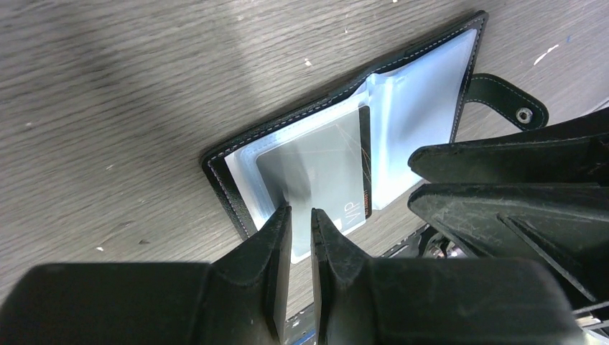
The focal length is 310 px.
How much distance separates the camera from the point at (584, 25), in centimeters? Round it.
24cm
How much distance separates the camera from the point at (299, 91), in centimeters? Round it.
12cm
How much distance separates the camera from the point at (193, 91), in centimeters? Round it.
10cm
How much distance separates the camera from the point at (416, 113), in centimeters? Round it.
17cm
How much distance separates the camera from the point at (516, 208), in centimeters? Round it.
12cm
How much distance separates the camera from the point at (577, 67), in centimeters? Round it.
29cm
